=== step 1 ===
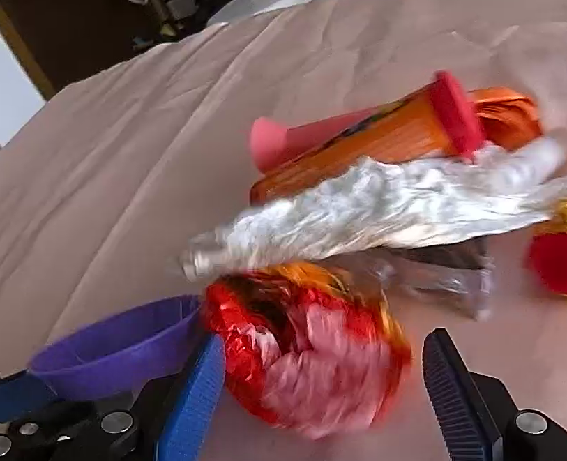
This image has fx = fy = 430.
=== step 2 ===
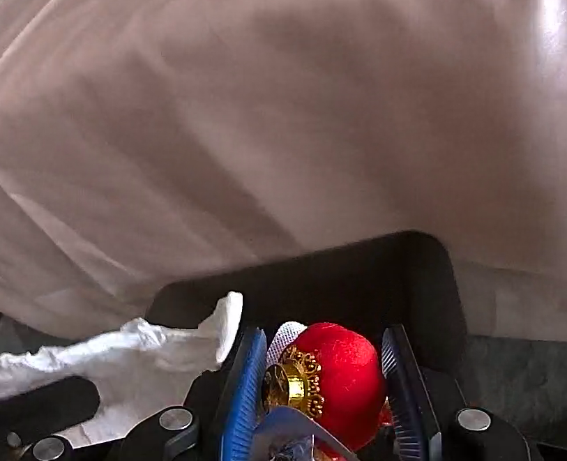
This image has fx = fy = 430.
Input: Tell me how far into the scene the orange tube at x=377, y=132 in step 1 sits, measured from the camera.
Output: Around 143 mm.
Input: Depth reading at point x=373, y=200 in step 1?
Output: Around 119 mm.
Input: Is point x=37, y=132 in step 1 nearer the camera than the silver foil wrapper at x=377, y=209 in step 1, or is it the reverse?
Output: The silver foil wrapper at x=377, y=209 in step 1.
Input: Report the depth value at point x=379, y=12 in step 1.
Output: Around 339 mm.
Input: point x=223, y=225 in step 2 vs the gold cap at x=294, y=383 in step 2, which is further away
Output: Point x=223, y=225 in step 2.
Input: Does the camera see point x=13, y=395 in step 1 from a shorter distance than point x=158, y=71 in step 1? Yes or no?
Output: Yes.
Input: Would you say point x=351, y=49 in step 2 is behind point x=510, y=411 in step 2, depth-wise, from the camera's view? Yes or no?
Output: No.
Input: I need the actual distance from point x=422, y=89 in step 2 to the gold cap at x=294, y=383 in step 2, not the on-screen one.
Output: Around 96 mm.
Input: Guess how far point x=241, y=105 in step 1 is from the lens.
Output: Around 299 mm.
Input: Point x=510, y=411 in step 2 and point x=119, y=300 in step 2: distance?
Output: Around 364 mm.
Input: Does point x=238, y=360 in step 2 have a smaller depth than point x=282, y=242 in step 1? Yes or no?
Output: Yes.
